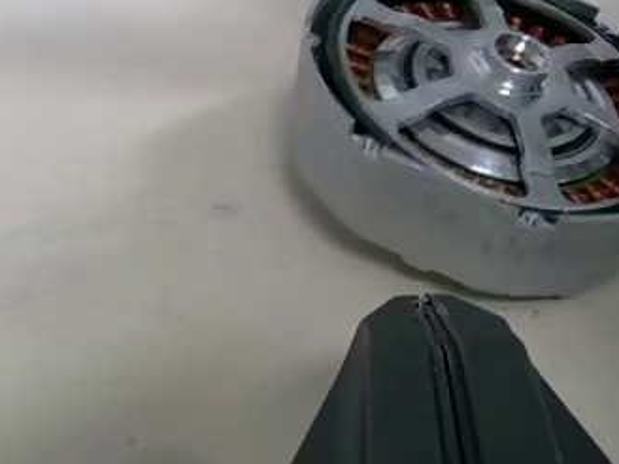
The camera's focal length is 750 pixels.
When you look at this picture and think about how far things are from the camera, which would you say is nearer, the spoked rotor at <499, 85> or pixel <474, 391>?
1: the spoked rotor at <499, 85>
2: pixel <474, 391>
2
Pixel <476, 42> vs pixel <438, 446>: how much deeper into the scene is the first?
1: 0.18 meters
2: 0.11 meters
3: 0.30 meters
2
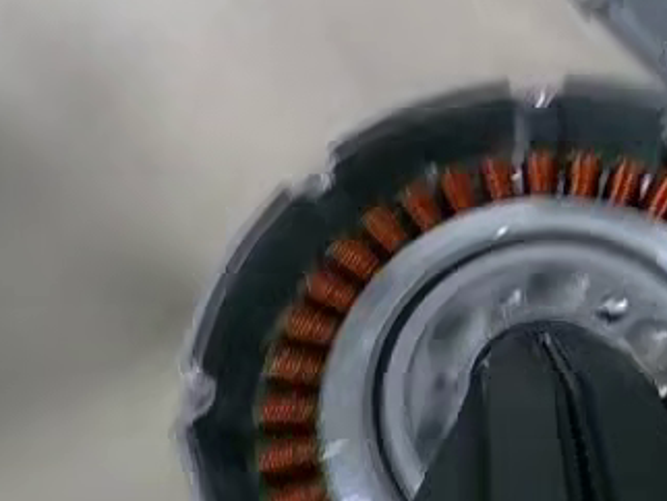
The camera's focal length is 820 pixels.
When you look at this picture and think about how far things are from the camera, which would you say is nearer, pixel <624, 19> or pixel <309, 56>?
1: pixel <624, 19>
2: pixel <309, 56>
1
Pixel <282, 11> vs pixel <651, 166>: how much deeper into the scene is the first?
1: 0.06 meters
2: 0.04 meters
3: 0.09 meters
1
